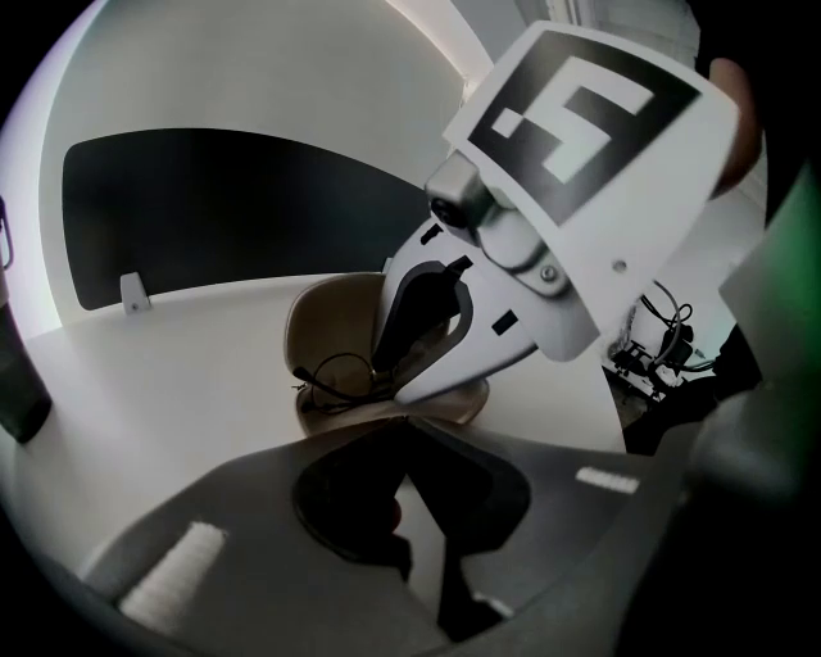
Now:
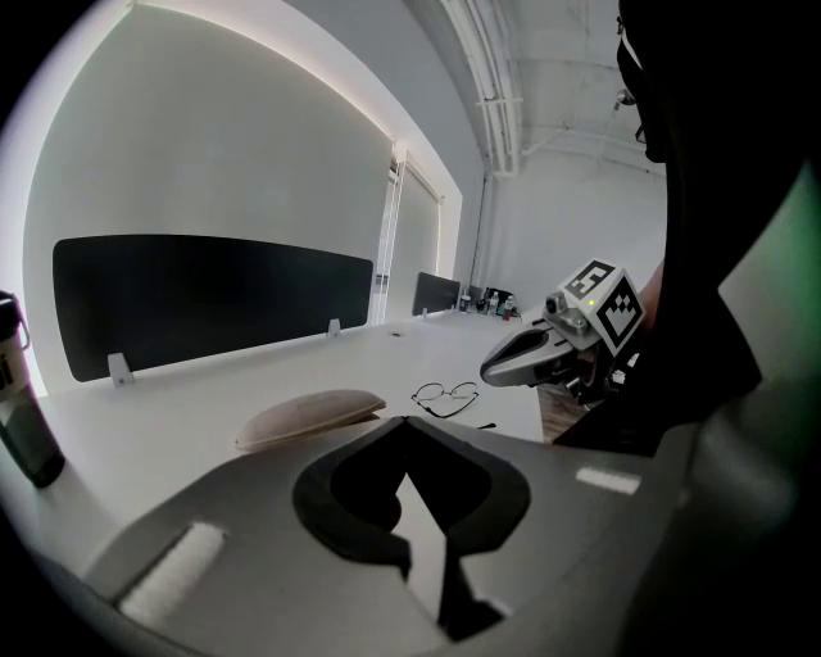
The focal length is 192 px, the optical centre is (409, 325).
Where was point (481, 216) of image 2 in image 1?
hidden
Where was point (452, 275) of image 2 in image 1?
hidden
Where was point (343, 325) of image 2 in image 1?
hidden
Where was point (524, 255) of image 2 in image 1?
hidden
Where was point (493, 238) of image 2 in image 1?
hidden
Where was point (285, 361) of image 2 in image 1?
hidden
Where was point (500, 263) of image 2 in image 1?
hidden
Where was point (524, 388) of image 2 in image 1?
[593, 369]
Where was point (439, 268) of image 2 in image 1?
hidden
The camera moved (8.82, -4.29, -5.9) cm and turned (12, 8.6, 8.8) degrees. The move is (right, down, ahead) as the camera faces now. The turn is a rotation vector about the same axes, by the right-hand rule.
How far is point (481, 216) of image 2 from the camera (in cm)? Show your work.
In image 1: hidden, so can't triangulate
Depth by eye ~ 254.8 cm
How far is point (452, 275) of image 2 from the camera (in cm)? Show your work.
In image 1: hidden, so can't triangulate
Depth by eye ~ 168.5 cm
